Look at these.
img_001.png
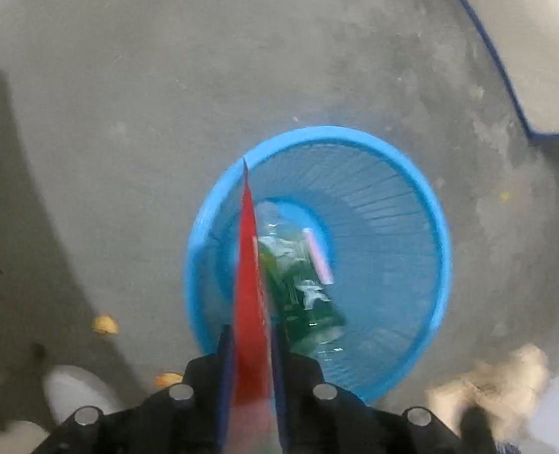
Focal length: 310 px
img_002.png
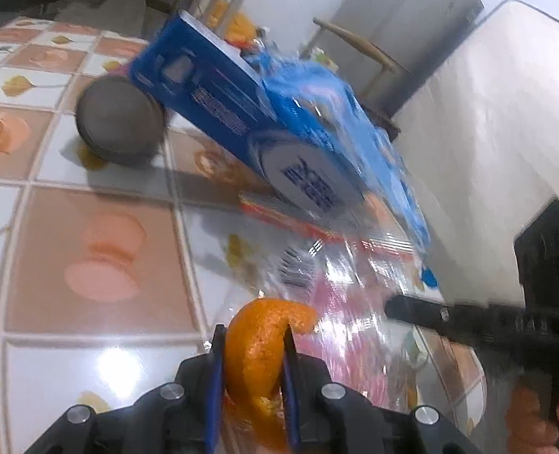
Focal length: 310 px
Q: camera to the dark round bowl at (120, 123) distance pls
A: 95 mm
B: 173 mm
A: B
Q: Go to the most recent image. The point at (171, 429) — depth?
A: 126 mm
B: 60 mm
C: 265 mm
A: B
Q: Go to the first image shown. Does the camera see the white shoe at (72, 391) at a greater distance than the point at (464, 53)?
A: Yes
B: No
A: B
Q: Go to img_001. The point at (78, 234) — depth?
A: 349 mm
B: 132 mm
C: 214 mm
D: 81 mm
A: A
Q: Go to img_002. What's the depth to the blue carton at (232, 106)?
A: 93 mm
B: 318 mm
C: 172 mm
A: C
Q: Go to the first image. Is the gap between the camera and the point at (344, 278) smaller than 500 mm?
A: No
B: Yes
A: B
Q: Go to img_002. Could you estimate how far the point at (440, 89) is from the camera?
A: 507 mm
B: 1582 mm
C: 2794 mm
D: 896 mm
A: B
